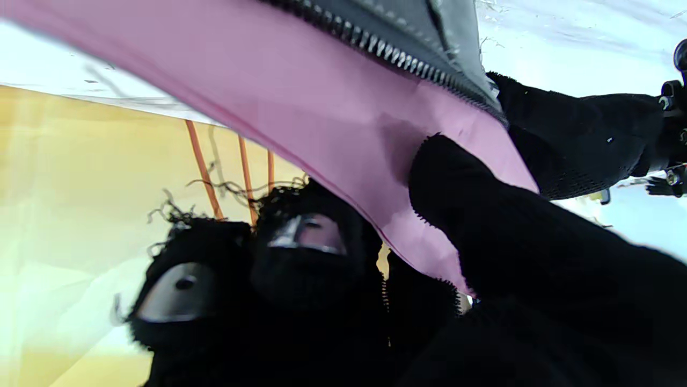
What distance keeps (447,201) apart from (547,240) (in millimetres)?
25

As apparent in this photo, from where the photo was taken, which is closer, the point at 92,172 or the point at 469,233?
the point at 469,233

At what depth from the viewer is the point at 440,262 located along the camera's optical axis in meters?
0.102

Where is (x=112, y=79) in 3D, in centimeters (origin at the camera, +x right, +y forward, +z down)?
(-27.2, 34.5, -13.6)

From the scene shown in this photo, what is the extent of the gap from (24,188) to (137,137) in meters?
0.138

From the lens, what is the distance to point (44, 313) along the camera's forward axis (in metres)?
0.295

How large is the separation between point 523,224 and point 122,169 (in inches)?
18.40

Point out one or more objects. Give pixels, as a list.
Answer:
- zipper (387,51)

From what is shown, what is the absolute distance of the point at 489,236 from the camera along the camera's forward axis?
6.7 centimetres

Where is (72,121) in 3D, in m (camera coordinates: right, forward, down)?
(-0.342, 0.368, -0.091)

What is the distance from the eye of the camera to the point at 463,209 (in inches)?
2.93

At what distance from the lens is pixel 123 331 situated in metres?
0.336

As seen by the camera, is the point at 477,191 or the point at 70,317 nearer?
the point at 477,191

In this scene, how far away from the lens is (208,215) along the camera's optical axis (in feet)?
1.467

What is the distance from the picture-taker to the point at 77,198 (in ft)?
1.131

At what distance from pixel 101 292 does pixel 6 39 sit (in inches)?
10.54

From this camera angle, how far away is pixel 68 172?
0.348m

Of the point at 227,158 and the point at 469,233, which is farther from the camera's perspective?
the point at 227,158
